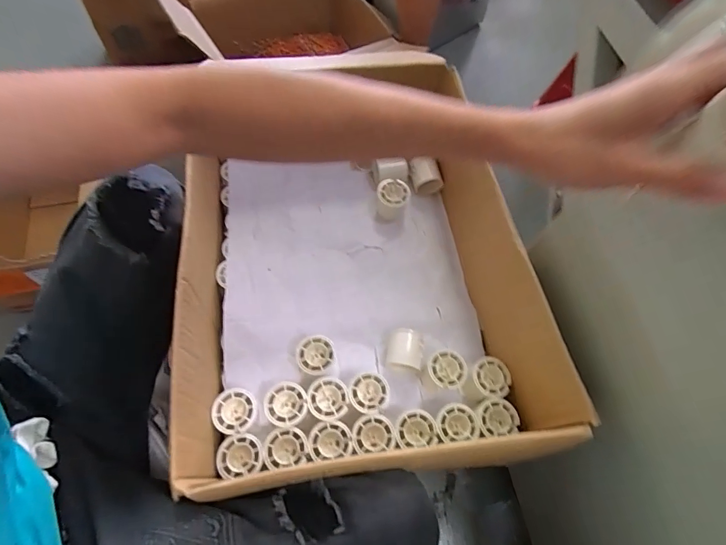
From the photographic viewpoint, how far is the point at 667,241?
1.557 ft

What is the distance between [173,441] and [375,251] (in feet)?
1.376

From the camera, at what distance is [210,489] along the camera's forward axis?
37.0cm

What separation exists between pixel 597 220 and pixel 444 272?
250 millimetres

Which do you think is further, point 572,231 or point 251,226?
point 251,226

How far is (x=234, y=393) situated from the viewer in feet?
1.724

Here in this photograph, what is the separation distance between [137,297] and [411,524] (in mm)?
404

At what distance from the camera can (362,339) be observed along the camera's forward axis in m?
0.622

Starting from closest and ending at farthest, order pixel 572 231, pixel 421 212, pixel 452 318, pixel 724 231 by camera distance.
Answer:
pixel 724 231 → pixel 572 231 → pixel 452 318 → pixel 421 212

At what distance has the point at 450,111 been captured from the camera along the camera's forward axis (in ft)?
0.869

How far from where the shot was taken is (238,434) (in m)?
0.507

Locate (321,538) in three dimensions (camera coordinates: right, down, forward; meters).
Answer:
(-0.041, 0.264, 0.399)

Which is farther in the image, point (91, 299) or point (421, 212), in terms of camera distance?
point (421, 212)

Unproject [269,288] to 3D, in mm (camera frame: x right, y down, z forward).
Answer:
(-149, 25, 640)

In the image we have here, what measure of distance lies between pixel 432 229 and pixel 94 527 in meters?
0.602

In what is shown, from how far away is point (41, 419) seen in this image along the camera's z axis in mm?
433

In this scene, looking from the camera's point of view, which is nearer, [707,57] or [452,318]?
[707,57]

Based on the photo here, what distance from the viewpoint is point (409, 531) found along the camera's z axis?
0.424 metres

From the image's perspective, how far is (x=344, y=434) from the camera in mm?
520

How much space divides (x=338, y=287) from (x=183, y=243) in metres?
0.253

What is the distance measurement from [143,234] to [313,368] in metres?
0.269

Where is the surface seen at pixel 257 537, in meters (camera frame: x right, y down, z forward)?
(-0.106, 0.265, 0.404)

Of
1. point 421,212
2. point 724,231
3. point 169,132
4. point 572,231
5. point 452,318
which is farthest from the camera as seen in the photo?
point 421,212
